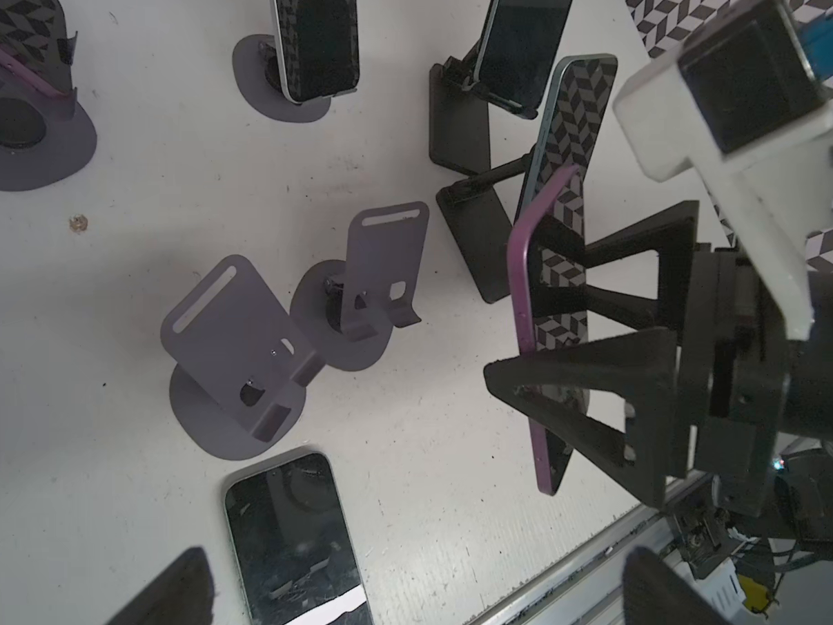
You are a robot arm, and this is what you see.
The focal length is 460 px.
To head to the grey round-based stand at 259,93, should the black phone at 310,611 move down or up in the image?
up
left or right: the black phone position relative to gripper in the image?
left
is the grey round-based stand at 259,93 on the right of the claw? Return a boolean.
false
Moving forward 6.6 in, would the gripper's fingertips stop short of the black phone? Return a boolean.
false
